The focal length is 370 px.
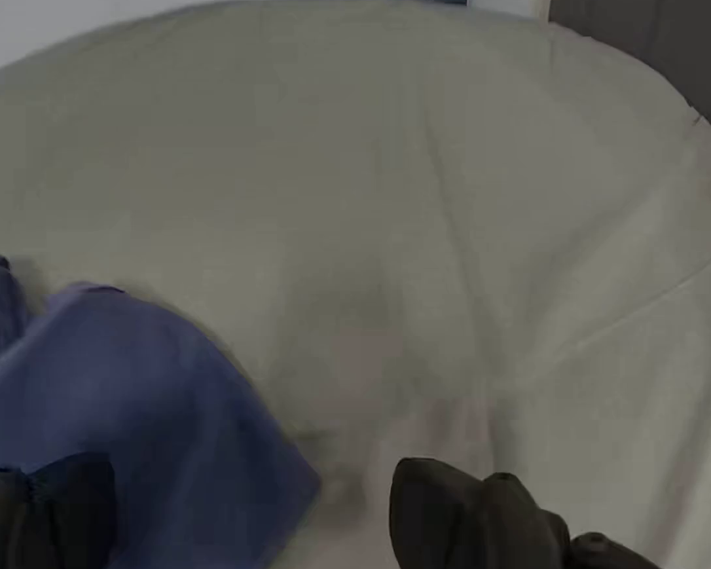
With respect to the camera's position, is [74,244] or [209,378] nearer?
[209,378]

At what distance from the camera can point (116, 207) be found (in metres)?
0.182

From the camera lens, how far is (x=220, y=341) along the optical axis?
0.465 feet

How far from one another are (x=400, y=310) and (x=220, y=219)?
0.333 ft

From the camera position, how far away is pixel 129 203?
18.5cm

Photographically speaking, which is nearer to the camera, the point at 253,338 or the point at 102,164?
the point at 253,338

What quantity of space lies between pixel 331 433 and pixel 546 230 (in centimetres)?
15.8

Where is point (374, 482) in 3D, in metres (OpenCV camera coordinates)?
(0.010, 0.067, 0.118)

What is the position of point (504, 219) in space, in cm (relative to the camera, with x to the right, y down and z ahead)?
(8.3, -3.5, 19.8)

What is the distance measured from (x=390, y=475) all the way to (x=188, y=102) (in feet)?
0.989

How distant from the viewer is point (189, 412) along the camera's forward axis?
116mm

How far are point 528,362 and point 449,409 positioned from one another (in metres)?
0.043

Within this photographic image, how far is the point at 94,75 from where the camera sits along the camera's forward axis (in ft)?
1.077

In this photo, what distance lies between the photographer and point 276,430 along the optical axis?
123 mm

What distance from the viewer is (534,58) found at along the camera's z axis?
1.271ft

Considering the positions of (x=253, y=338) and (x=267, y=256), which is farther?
(x=267, y=256)

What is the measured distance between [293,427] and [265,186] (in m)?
0.132

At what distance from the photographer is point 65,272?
151mm

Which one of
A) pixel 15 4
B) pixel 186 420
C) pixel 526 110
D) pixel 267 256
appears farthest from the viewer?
pixel 15 4

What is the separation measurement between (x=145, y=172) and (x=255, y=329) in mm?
141

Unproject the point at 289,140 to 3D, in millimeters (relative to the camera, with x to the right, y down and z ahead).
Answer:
(-40, -94, 230)

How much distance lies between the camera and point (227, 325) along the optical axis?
0.146m

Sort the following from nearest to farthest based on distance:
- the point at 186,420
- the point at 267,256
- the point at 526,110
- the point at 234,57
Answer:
the point at 186,420, the point at 267,256, the point at 526,110, the point at 234,57
